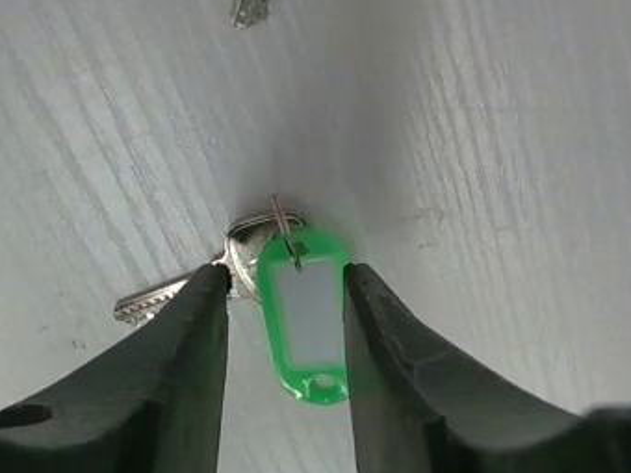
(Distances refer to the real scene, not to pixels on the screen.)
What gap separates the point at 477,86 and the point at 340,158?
32 mm

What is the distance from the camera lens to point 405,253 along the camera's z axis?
165 mm

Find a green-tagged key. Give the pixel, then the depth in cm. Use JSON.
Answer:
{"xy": [307, 332], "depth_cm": 17.5}

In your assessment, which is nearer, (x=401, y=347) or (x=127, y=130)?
(x=401, y=347)

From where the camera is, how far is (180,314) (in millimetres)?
113

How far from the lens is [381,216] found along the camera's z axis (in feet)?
0.530

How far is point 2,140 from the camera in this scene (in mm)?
156

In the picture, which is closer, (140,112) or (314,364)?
(140,112)

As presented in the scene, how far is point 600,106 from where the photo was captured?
14.9 cm

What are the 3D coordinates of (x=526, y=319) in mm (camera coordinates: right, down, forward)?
(49, 19, 172)

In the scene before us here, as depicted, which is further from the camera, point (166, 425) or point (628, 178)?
point (628, 178)

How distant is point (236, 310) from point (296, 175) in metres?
0.038

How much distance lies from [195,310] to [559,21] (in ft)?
0.297

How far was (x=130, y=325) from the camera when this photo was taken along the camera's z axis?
0.176 m

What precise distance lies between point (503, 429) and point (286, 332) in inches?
4.20

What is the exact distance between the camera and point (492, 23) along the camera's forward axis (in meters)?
0.142

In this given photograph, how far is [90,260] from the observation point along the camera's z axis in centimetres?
16.9

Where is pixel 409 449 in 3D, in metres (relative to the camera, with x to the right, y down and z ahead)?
(0.009, 0.020, 0.069)
